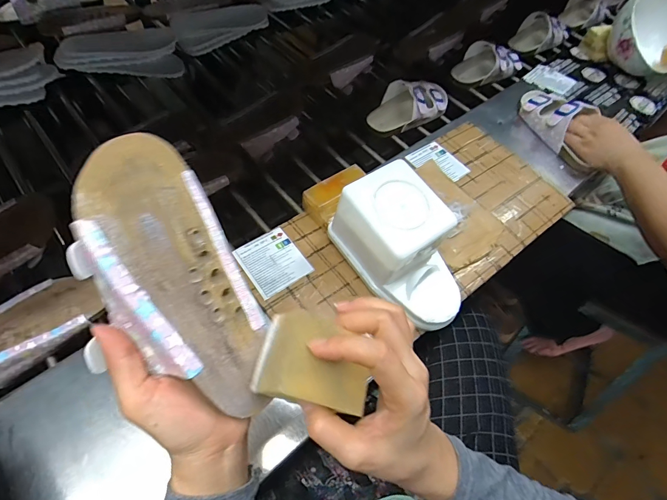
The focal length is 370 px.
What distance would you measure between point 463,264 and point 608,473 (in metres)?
1.163

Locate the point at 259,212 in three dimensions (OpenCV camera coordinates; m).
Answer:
(-0.118, -0.061, 0.588)

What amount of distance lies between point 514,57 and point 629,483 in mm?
1316

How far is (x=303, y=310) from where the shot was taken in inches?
17.88

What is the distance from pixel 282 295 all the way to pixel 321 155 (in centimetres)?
31.9

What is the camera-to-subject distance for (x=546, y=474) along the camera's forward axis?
109.0 centimetres

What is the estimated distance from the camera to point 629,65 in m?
0.759

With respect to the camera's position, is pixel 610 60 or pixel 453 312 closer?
pixel 453 312

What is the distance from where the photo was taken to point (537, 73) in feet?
2.600

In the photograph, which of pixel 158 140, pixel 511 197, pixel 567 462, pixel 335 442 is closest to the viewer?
pixel 335 442

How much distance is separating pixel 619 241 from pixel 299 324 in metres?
0.635

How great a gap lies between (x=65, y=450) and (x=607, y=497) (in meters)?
1.560

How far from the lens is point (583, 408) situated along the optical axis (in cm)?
121.3

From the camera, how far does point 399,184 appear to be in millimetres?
427

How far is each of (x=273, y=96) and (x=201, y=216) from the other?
0.504 meters

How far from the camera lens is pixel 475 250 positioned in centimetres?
51.2

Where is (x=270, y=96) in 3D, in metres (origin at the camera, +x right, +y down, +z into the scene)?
(-0.121, -0.293, 0.700)

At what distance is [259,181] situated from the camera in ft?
2.002

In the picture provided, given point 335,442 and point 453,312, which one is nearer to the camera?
point 335,442

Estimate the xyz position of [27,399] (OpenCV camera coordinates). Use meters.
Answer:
(-0.325, 0.159, 0.390)

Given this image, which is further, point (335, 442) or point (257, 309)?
point (257, 309)

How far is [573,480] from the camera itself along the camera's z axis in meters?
1.200

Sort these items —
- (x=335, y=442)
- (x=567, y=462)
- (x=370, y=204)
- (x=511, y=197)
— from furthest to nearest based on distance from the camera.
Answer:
(x=567, y=462)
(x=511, y=197)
(x=370, y=204)
(x=335, y=442)
